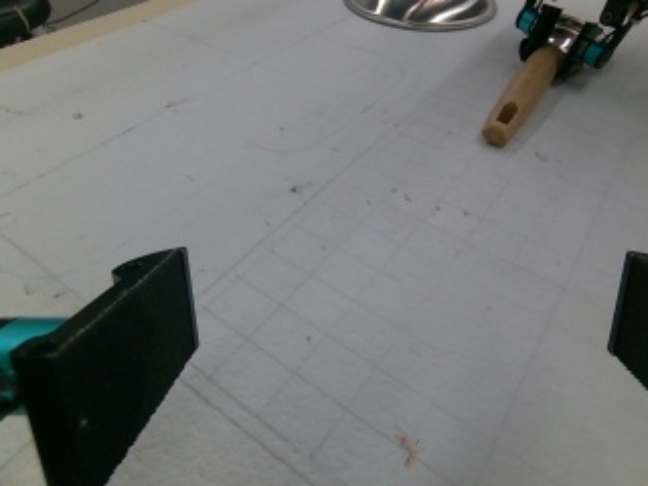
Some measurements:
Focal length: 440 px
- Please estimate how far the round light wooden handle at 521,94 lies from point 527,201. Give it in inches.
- approx. 3.8 inches
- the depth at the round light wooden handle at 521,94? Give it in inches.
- approx. 11.1 inches
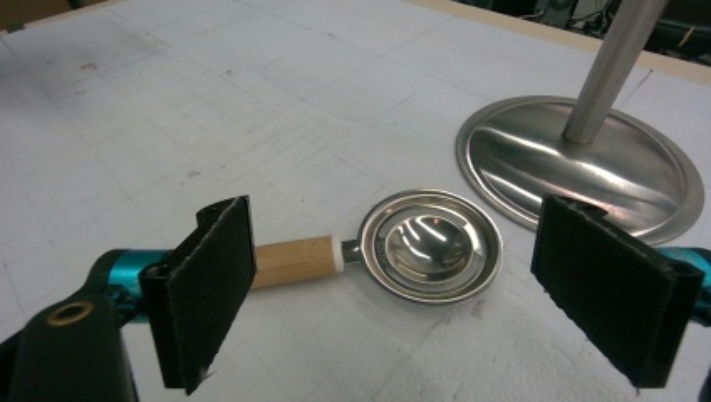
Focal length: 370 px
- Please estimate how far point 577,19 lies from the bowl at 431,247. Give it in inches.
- approx. 82.3 inches
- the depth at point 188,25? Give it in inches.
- approx. 17.2 inches
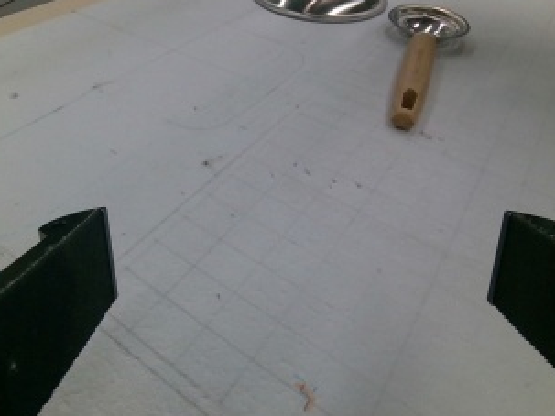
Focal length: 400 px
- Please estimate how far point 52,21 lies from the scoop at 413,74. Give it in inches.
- approx. 13.0 inches
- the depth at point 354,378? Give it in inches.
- approx. 6.0 inches
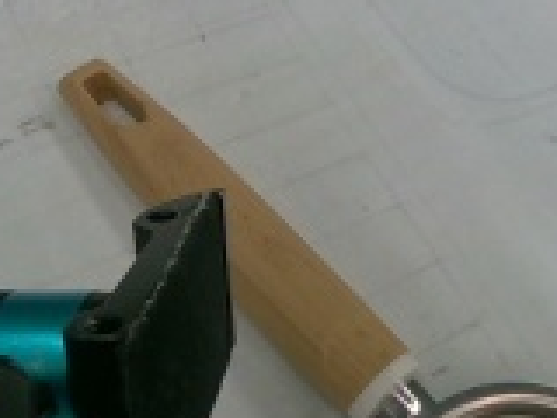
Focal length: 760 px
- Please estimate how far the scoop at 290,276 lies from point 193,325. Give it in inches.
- approx. 3.6 inches
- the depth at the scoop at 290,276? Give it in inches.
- approx. 6.9 inches
